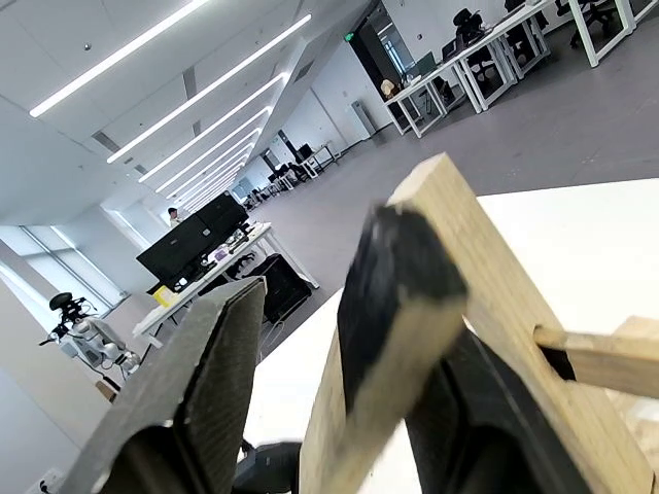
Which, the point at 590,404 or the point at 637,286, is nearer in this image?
the point at 590,404

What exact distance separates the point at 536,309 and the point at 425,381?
0.305 feet

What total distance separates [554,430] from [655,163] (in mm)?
2055

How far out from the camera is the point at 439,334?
62 mm

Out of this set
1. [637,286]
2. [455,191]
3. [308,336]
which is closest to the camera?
[455,191]

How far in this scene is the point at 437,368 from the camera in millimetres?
65

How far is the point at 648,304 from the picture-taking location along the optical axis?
0.269m

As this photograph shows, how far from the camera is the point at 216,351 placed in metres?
0.065

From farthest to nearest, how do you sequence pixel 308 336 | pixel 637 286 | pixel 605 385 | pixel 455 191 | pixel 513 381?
pixel 308 336 → pixel 637 286 → pixel 455 191 → pixel 605 385 → pixel 513 381

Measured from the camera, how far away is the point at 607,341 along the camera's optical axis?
106mm

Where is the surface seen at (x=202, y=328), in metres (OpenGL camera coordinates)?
(-0.027, -0.014, -0.068)

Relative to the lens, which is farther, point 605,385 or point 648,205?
point 648,205

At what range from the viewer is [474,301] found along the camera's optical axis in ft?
0.378

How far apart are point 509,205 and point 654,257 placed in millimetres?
249

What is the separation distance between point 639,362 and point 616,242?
1.071 feet

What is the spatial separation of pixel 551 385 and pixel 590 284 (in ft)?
0.907

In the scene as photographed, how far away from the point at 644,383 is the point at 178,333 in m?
0.138

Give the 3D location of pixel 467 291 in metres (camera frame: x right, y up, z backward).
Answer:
(0.028, -0.005, -0.061)

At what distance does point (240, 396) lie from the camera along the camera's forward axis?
0.077m

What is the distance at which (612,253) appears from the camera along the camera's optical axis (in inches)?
13.00

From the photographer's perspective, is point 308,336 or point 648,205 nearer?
point 648,205

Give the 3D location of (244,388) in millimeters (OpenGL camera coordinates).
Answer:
(-21, -31, -80)

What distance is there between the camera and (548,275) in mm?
363
